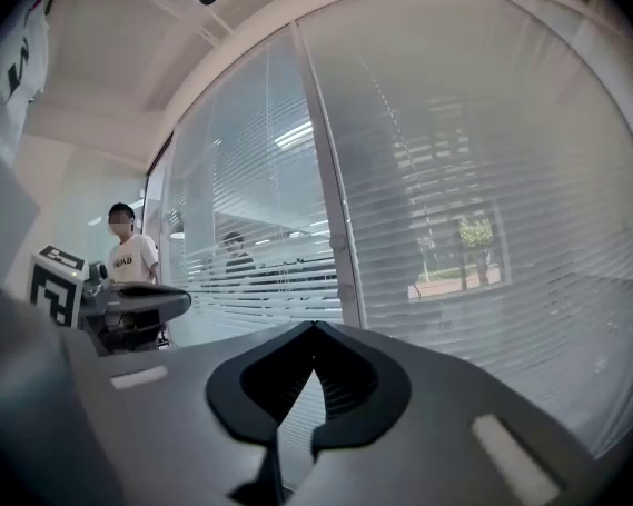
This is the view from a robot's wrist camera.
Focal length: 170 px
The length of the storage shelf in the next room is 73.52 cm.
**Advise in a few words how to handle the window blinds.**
Gently, without bending the slats.

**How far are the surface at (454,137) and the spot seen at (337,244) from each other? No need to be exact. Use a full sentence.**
The real-world distance between the surface at (454,137) and the spot seen at (337,244) is approximately 11 in.

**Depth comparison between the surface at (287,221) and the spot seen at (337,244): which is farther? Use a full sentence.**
Of the pair the surface at (287,221) and the spot seen at (337,244), the one farther out is the surface at (287,221).

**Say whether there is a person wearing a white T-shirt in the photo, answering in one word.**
Yes

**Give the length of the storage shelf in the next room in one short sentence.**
The storage shelf is 73.52 cm long.

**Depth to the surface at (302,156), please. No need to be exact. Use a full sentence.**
Relative to the camera, the surface at (302,156) sits at a depth of 13 in.

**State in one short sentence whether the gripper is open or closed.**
The gripper looks closed, with its jaw tips touching.

